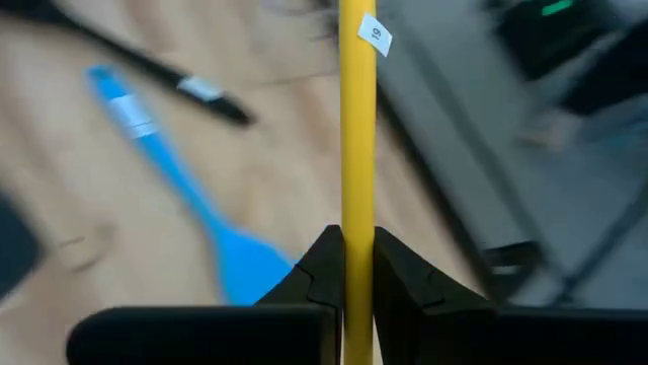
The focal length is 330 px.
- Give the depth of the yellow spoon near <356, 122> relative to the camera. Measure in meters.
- roughly 0.095 meters
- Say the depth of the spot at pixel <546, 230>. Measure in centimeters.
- roughly 185.3 centimeters
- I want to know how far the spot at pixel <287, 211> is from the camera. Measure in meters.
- roughly 0.306 meters
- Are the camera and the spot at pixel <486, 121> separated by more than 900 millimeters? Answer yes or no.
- yes
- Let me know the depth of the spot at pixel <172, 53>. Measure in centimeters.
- roughly 31.9 centimeters
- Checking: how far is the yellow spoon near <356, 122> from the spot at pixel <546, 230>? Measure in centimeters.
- roughly 217.4 centimeters
